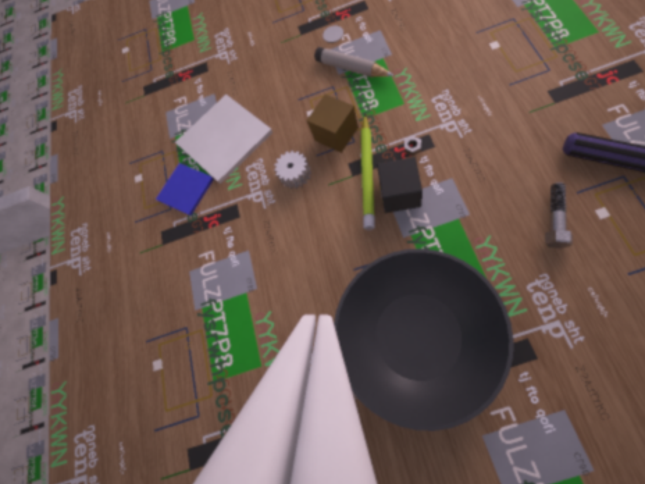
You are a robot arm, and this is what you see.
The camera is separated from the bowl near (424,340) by 0.295 metres.
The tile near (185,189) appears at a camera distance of 0.401 metres.
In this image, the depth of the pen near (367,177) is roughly 0.350 metres.
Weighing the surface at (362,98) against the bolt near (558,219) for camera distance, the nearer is the bolt near (558,219).
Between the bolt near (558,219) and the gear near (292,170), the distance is 0.247 metres.
